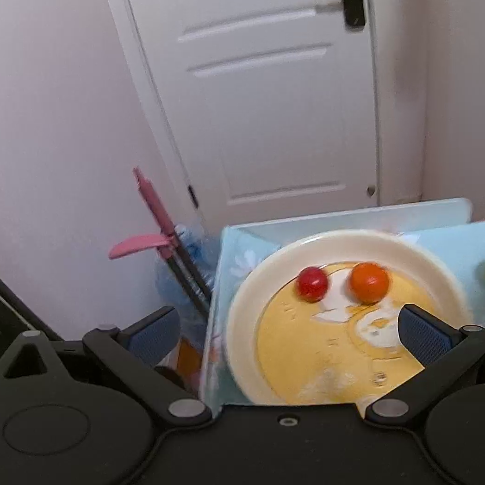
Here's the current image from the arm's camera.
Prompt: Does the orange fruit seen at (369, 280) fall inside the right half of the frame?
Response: yes

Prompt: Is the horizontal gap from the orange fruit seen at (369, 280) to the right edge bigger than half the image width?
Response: no

